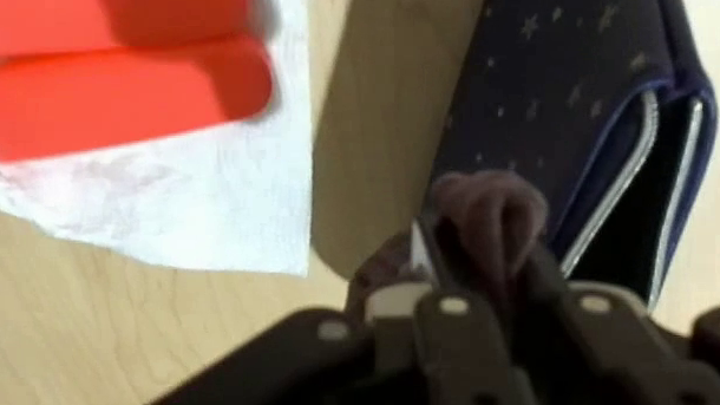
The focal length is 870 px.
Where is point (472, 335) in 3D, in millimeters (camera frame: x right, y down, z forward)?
(15, 18, 120)

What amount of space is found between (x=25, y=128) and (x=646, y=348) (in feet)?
0.909

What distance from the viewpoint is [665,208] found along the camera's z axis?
8.99 inches

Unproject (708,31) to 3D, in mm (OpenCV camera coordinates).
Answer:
(132, -65, 334)

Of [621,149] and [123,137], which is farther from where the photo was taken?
[123,137]

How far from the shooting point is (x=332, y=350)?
0.116 meters

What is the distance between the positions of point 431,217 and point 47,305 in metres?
0.299

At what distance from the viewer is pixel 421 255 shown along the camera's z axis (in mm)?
157

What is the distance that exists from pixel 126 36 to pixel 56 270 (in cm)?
13.9

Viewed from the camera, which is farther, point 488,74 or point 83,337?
point 83,337

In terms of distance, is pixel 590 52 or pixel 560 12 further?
pixel 560 12

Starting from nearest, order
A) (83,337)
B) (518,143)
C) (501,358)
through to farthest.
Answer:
(501,358) → (518,143) → (83,337)

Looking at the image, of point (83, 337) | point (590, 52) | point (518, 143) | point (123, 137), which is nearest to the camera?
point (590, 52)

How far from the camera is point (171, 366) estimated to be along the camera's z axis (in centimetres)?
43.2

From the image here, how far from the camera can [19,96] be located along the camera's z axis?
1.068ft

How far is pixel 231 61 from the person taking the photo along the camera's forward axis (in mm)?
320

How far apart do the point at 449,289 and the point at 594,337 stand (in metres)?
0.022

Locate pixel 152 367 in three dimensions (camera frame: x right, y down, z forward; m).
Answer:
(-0.104, 0.083, 0.432)

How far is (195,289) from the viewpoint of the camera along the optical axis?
0.406 meters

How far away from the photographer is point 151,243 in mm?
373

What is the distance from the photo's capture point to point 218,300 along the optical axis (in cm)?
40.8

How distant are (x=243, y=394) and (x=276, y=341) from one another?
0.013 meters

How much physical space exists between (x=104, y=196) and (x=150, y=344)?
97mm
